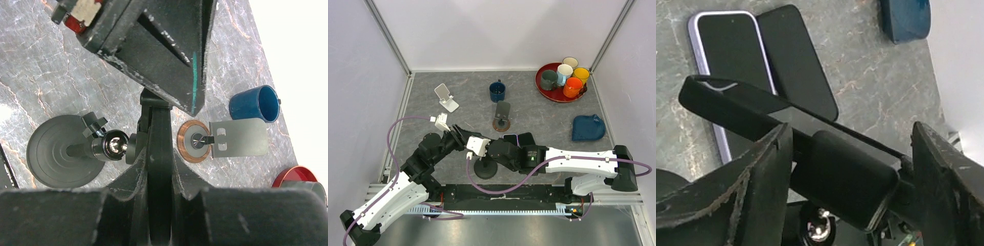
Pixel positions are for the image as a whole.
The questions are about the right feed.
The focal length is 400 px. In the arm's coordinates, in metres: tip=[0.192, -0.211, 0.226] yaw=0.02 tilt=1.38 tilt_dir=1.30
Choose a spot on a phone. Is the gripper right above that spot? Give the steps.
Phone: pixel (734, 48)
Where the gripper would land: (821, 136)
Offset right in the picture: about 0.100 m, ignoring height (the point only appears left of the landing spot because of the viewpoint)
Offset up in the picture: about 0.126 m
Picture right, in the arm's axes = (cos(yaw), sin(yaw)) = (cos(0.02), sin(0.02)) = (1.000, 0.020)
Picture up, in the arm's axes = (-sin(yaw), cos(yaw)) = (-0.020, 1.000)
Move = offset right * picture right + offset up * picture up = 0.100 * (1.000, 0.020) + 0.126 * (-0.020, 1.000) = (0.097, 0.128) m
New position = tip + move = (0.192, -0.211) + (0.097, 0.128) = (0.289, -0.083) m
Length of the move = sqrt(0.097^2 + 0.128^2) = 0.161 m
Lined up (within 0.02 m)? 0.161 >= 0.02, so no
